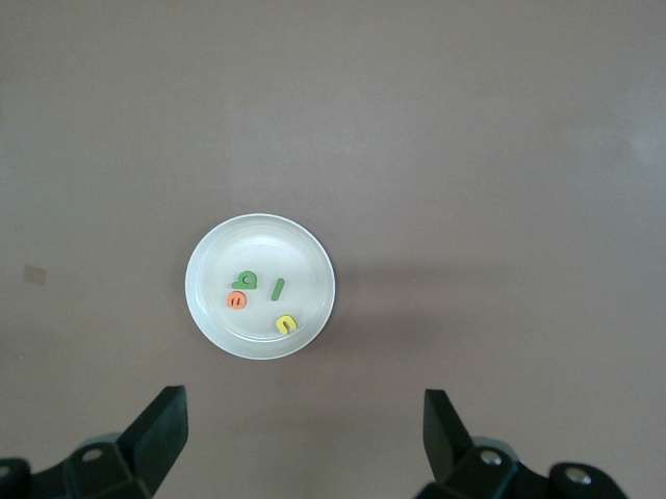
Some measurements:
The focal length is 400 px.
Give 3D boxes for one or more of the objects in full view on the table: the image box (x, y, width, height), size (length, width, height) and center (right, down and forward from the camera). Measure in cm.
- white plate: [185, 214, 150, 146]; [19.4, 19.3, 2.0]; [-9.8, 5.1, 55.0] cm

